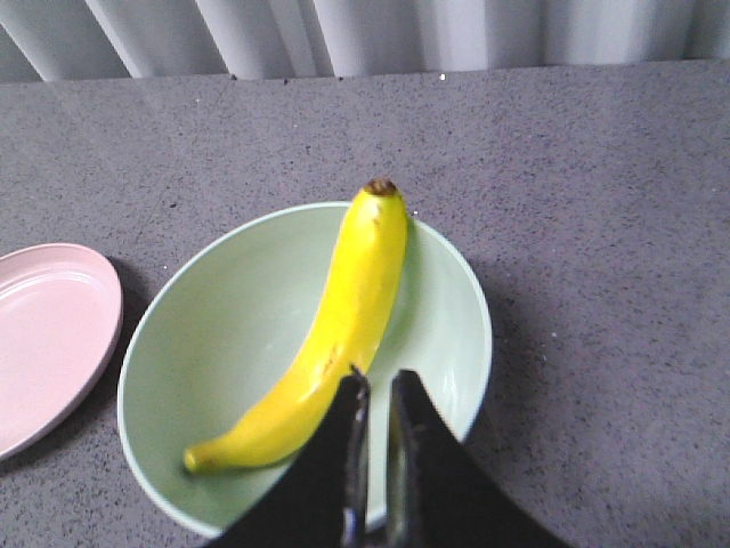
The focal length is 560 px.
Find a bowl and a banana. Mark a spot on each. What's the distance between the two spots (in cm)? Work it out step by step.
Bowl: pixel (221, 331), depth ≈ 35.7 cm
Banana: pixel (340, 343), depth ≈ 32.3 cm
Gap in the image plane ≈ 7.7 cm
Depth gap = 35.7 − 32.3 = 3.4 cm
Straight-line distance = √(gap in the image plane² + depth gap²) = √(7.7² + 3.4²) = 8.4 cm
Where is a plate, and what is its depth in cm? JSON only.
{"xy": [59, 288], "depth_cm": 47.6}
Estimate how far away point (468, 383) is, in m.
0.27
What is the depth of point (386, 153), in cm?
51.3
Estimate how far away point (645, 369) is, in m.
0.34
